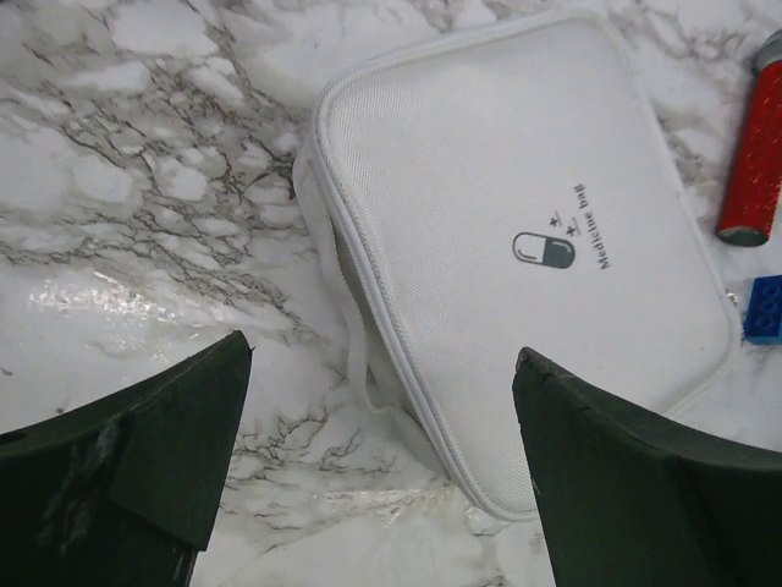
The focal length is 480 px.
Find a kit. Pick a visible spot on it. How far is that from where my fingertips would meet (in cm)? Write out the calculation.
Where the fingertips would meet: at (373, 359), depth ≈ 14.9 cm
Kit: at (513, 160), depth ≈ 26.3 cm
Ahead = object depth − fingertip depth = 26.3 − 14.9 = 11.4 cm
Right of the fingertips ≈ 7.2 cm
Down from the fingertips ≈ -9.5 cm
Straight-line distance = √(ahead² + right² + down²) = √(11.4² + 7.2² + (-9.5)²) = 16.5 cm
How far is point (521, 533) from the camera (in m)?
0.347
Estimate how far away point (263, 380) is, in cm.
29.4
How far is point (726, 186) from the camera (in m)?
0.458
